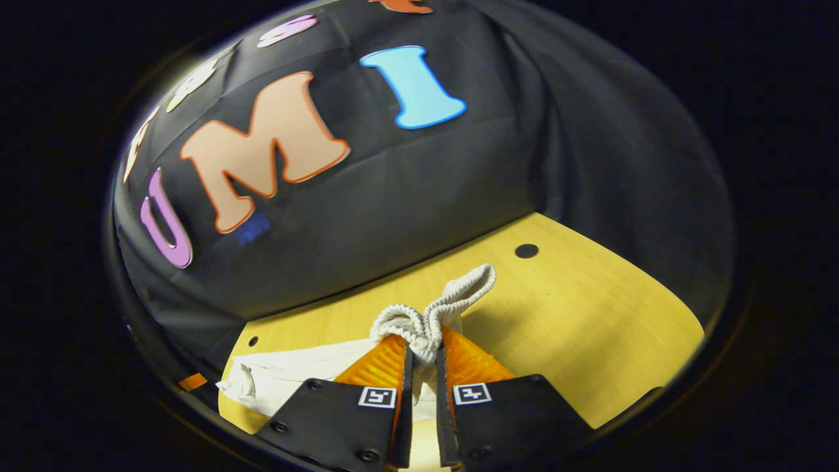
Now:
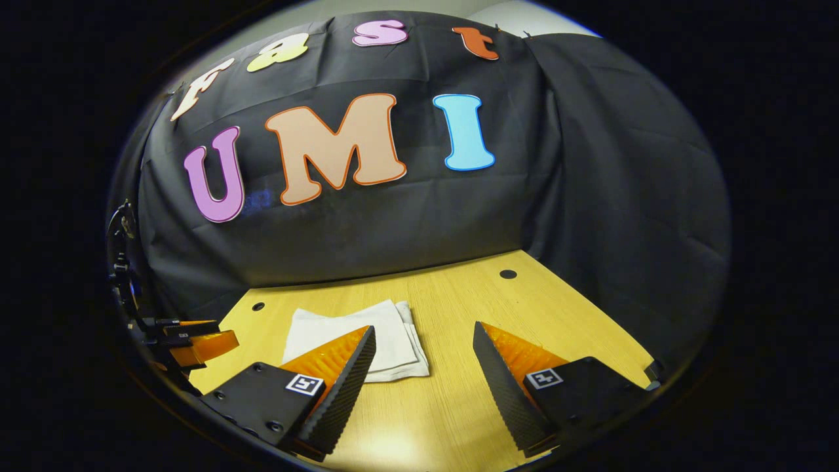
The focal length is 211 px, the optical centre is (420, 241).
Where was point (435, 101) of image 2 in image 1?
[364, 61]
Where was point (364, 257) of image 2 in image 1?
[337, 267]
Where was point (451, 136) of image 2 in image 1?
[396, 91]
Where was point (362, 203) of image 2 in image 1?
[307, 204]
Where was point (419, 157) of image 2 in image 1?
[362, 128]
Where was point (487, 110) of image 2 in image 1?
[435, 57]
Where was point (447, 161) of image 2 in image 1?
[399, 121]
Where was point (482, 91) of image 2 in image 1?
[422, 40]
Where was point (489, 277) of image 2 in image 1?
[500, 260]
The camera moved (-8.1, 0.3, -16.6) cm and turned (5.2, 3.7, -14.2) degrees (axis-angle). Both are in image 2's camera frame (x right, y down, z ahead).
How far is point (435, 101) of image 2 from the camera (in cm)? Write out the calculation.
In image 1: (364, 61)
Lens distortion: too large to triangulate
Depth by eye ≈ 50.1 cm
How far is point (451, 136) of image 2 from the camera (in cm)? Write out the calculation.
In image 1: (396, 91)
Lens distortion: too large to triangulate
Depth by eye ≈ 54.6 cm
